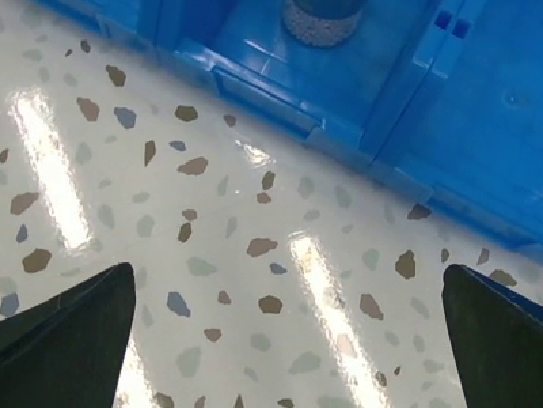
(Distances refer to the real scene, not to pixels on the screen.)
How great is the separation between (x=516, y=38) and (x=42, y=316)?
1.332 ft

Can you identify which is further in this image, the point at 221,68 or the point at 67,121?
the point at 67,121

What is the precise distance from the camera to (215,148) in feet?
1.234

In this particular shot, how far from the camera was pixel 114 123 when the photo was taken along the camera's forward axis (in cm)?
37.6

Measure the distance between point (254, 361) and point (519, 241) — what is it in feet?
0.608

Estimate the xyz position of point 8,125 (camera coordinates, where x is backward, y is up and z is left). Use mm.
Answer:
(-372, 53, 180)

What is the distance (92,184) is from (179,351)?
0.414 ft

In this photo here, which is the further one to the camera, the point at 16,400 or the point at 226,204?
the point at 226,204

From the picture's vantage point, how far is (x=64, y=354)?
0.108m

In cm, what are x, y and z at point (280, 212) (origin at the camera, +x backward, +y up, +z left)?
(-36.9, -0.6, -0.6)

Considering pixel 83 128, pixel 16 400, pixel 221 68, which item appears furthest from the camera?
pixel 83 128

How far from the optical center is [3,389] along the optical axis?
87mm

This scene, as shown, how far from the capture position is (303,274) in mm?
360

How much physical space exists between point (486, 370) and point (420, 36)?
0.228 m

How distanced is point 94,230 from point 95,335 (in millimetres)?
249

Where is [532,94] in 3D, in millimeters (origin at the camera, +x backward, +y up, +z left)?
(-394, 83, -197)

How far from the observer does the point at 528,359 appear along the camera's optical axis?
9.1 centimetres

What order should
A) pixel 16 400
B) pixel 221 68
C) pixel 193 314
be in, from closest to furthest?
pixel 16 400, pixel 221 68, pixel 193 314

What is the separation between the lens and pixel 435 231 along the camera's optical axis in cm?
37.1

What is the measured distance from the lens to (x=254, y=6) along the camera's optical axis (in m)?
0.397

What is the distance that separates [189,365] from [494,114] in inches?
11.03

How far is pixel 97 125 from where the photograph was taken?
37.5 cm
